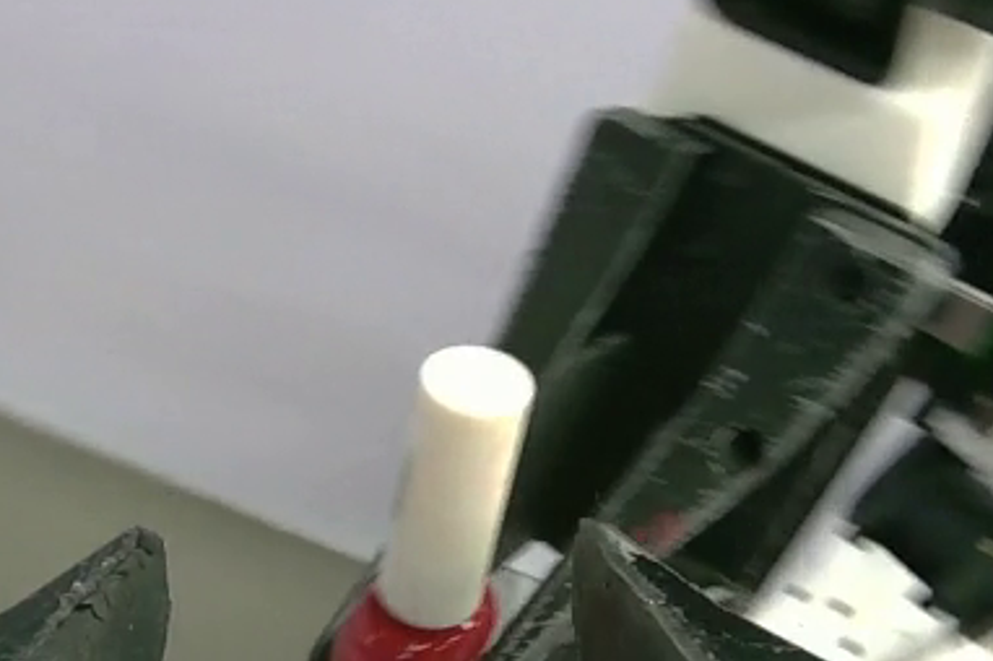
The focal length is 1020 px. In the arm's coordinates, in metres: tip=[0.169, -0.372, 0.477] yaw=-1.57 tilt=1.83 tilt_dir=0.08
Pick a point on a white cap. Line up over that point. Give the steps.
White cap: pixel (477, 391)
Where the gripper would land: (365, 548)
Error right in the picture ~ 0.007 m
Error up in the picture ~ -0.001 m
Picture right, in the arm's axes = (cos(yaw), sin(yaw)) = (cos(-1.57), sin(-1.57)) = (0.001, -1.000)
Picture up, in the arm's axes = (-sin(yaw), cos(yaw)) = (1.000, 0.001)
Move = error right * picture right + error up * picture up = 0.007 * (0.001, -1.000) + (-0.001) * (1.000, 0.001) = (-0.001, -0.007) m
New position = tip + move = (0.169, -0.372) + (-0.001, -0.007) = (0.168, -0.379) m
Length of the move = sqrt((-0.001)**2 + (-0.007)**2) = 0.007 m
Already lined up (within 0.02 m)? 0.007 < 0.02, so yes
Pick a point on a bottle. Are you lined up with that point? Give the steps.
Bottle: pixel (417, 631)
Where the gripper would land: (365, 548)
Error right in the picture ~ 0.013 m
Error up in the picture ~ 0.000 m
Picture right, in the arm's axes = (cos(yaw), sin(yaw)) = (cos(-1.57), sin(-1.57)) = (0.001, -1.000)
Picture up, in the arm's axes = (-sin(yaw), cos(yaw)) = (1.000, 0.001)
Move = error right * picture right + error up * picture up = 0.013 * (0.001, -1.000) + 0.000 * (1.000, 0.001) = (0.000, -0.013) m
New position = tip + move = (0.169, -0.372) + (0.000, -0.013) = (0.169, -0.385) m
Length of the move = sqrt(0.000**2 + (-0.013)**2) = 0.013 m
Lined up (within 0.02 m)? 0.013 < 0.02, so yes
